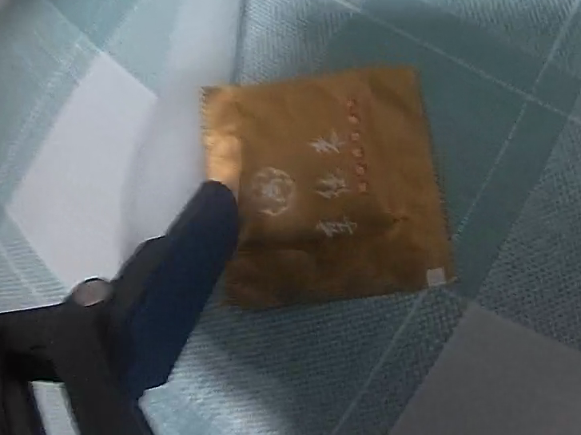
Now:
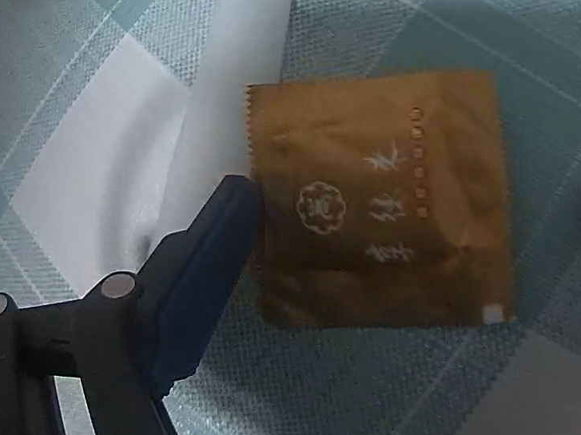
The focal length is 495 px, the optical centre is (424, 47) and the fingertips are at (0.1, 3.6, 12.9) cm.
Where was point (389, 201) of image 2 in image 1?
[333, 180]
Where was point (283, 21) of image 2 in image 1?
[234, 30]
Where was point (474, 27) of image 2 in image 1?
[408, 23]
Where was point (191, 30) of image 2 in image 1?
[156, 43]
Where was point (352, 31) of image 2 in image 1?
[297, 34]
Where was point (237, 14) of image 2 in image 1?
[195, 26]
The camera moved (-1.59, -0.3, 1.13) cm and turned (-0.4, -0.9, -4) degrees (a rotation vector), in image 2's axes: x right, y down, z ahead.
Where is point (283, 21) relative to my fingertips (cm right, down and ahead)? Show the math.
In image 1: (234, 30)
Lens distortion: too large to triangulate
Depth by eye ≈ 13.5 cm
Right of the camera ≈ -4.0 cm
Down from the camera ≈ -0.7 cm
From the fingertips = (right, down, depth) - fingertips = (-4.0, -0.7, 13.5) - (0.1, 3.6, 12.9) = (-4.1, -4.3, 0.6) cm
Would closing now pinch that exact spot? no
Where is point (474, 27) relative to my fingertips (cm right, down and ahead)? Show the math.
In image 1: (408, 23)
Lens distortion: small
With the camera's turn undone = (408, 23) rotated by (0.4, 0.9, 4) degrees = (418, 19)
Parallax in x = 418 - 474 = -56 px
Pixels from centre = 418 - 424 = -6 px
Depth = (focal length · move right - pixels from centre · move ahead) / parallax = (495 · (-1.59) - (-6) · 1.13) / (-56) = (-787.05 - (-6.78)) / (-56) = -780.27 / (-56) = 13.9 cm
Right of the camera = (x - centre x) · depth / focal length = (474 - 424) · 13.9 / 495 = 1.4 cm
Down from the camera = (y - centre y) · depth / focal length = (27 - 47) · 13.9 / 495 = -0.6 cm
From the fingertips = (right, down, depth) - fingertips = (1.4, -0.6, 13.9) - (0.1, 3.6, 12.9) = (1.3, -4.2, 1.0) cm
Would closing now pinch that exact spot? no
